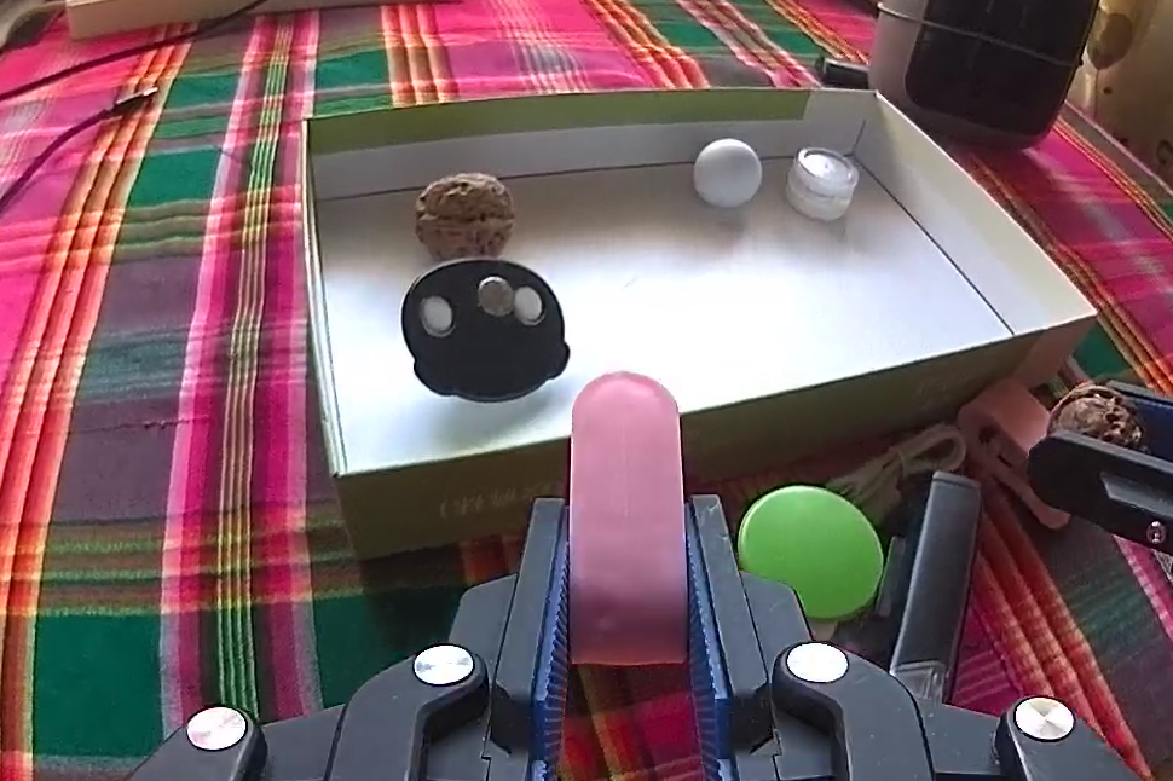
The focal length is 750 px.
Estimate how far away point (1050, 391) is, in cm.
24.2
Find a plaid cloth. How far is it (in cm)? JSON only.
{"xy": [62, 531], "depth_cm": 14.8}
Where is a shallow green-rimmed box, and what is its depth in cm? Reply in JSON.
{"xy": [793, 334], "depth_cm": 23.9}
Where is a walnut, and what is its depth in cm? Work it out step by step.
Location: (464, 214)
Edge pixels: (415, 216), (514, 216)
Span in the image = 514 - 415 = 99 px
Actual span ≈ 3.1 cm
Distance = focal length × actual span / span in the image = 750 × 3.1 / 99 = 23.5 cm
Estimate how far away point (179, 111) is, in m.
0.29
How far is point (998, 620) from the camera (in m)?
0.17
